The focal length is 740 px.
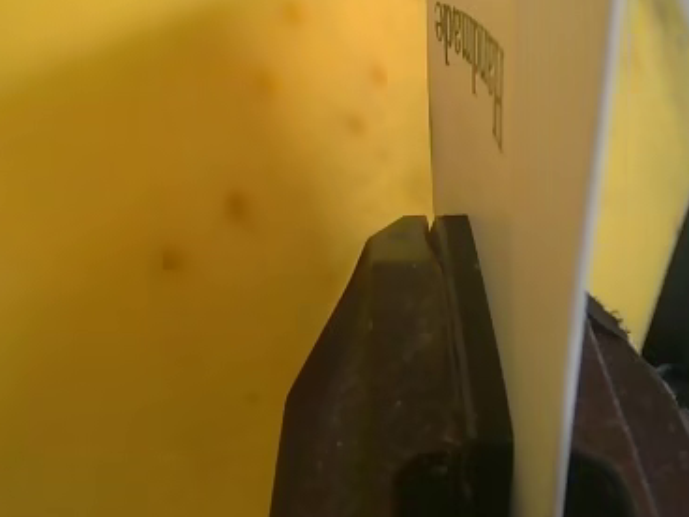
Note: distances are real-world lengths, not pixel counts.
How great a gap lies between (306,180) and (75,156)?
1.68 inches

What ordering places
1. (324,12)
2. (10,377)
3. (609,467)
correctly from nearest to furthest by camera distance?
(609,467)
(10,377)
(324,12)

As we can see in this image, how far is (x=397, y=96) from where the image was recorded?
156 millimetres

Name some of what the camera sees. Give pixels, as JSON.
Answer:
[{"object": "white box", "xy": [530, 203]}]

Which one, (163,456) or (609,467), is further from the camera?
(163,456)

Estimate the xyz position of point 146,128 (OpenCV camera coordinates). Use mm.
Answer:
(-28, -19, 106)

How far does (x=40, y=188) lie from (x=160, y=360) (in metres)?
0.03

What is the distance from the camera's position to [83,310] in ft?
0.31

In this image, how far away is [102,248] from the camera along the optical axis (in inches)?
3.82

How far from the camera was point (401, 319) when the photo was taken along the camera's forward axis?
0.07 metres

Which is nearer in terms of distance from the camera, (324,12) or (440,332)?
(440,332)

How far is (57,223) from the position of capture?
3.68 inches

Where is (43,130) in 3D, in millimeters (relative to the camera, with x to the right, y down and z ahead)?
(-38, -17, 95)

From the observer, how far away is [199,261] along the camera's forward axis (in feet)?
0.35

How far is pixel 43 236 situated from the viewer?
0.301ft

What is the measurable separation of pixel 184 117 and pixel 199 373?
0.125 ft

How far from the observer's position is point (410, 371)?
2.55 inches

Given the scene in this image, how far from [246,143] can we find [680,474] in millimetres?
82
